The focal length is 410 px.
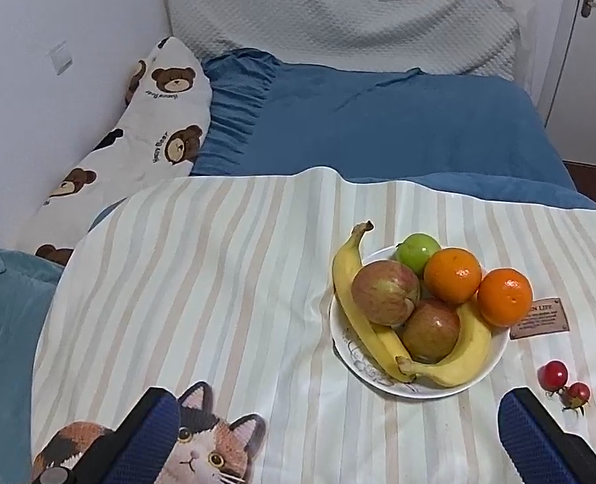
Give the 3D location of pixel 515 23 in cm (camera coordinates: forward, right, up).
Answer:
(130.6, 84.3, 90.4)

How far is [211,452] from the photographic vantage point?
33.2 cm

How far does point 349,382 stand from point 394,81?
4.466ft

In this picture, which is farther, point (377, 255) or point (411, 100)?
point (411, 100)

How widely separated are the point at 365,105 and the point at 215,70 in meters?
0.650

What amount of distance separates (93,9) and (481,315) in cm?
138.3

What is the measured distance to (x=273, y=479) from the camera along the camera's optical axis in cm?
32.7

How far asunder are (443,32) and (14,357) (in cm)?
175.1

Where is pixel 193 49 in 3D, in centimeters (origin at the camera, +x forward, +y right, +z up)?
(162.0, -47.0, 84.6)

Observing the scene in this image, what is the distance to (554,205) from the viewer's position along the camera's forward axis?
542 mm

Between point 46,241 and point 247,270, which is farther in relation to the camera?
point 46,241

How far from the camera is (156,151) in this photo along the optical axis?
118.3 cm

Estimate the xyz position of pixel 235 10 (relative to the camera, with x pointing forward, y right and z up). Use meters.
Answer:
(1.499, -0.280, 0.967)

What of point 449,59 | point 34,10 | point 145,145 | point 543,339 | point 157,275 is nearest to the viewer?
point 543,339

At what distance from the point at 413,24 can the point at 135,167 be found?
116.8 cm

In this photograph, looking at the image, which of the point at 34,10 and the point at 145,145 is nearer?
the point at 34,10

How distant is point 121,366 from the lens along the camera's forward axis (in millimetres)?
398

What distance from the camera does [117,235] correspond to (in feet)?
1.702

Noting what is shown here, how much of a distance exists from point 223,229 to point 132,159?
797 mm

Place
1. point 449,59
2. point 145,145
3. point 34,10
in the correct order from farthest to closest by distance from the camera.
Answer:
point 449,59, point 145,145, point 34,10

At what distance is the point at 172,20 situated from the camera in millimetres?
1547

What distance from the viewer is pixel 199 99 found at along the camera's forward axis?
133.2cm

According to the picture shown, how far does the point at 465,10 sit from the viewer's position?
1337 millimetres
